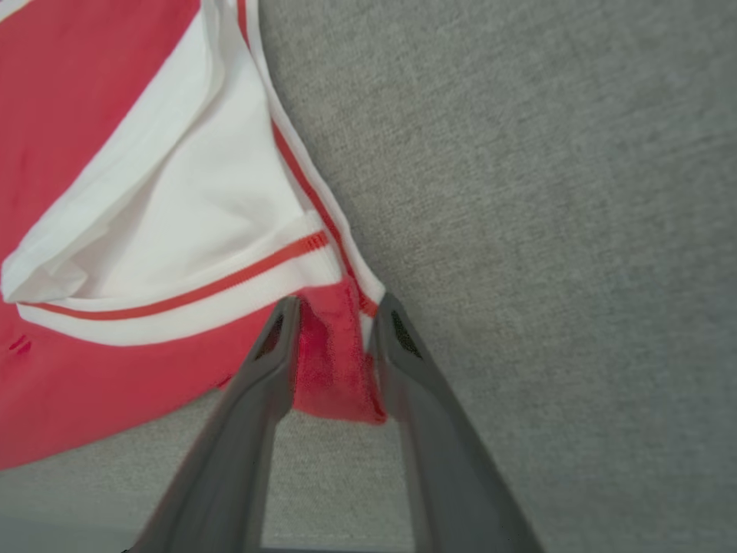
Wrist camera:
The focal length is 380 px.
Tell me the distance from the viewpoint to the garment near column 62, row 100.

around 5.7 in

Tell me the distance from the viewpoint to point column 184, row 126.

around 4.4 in

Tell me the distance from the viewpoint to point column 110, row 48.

around 5.2 in

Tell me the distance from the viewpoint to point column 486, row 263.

around 3.6 in

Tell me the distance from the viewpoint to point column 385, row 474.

around 4.3 in

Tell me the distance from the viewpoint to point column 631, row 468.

around 3.3 in

